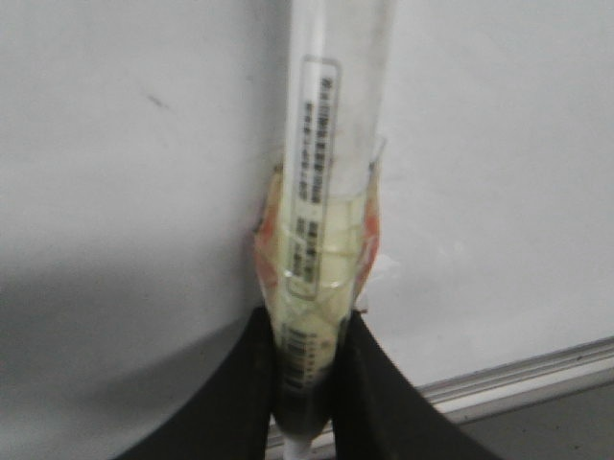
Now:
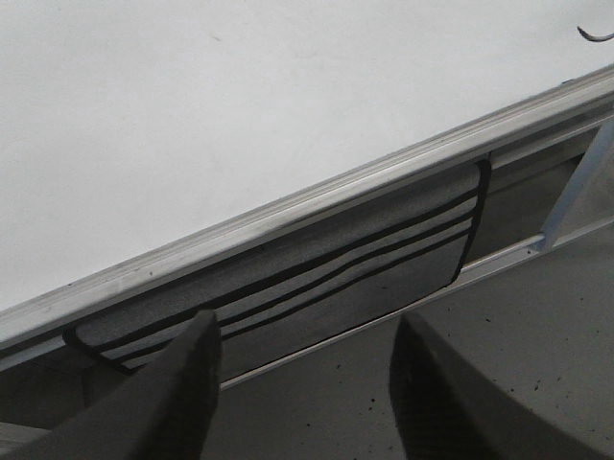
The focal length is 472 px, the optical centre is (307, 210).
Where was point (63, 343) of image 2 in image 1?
out of view
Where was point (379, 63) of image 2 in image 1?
[521, 215]
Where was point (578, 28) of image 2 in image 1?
out of view
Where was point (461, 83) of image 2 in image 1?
out of view
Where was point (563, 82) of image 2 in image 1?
out of view
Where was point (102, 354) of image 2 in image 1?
out of view
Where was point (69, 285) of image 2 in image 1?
out of view
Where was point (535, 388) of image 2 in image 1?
out of view
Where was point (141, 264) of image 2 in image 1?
out of view
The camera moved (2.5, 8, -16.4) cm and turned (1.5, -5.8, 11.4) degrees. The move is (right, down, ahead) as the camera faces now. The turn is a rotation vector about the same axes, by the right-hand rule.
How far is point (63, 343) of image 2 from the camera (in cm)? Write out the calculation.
Same point in image 1: out of view, so can't triangulate
Depth ≈ 41.0 cm
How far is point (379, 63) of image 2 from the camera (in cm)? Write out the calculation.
Same point in image 1: (521, 215)
Lens distortion: small
With the camera's turn undone = (521, 215) rotated by (-1.5, 5.8, -11.4) degrees = (579, 178)
Parallax in x = 579 - 379 = 200 px
Pixels from centre = 579 - 307 = 272 px
Depth = (focal length * move right - pixels from centre * move ahead) / parallax = (472 * 2.5 - 272 * (-16.4)) / 200 = (1180 - (-4460.8)) / 200 = 5640.8 / 200 = 28.2 cm
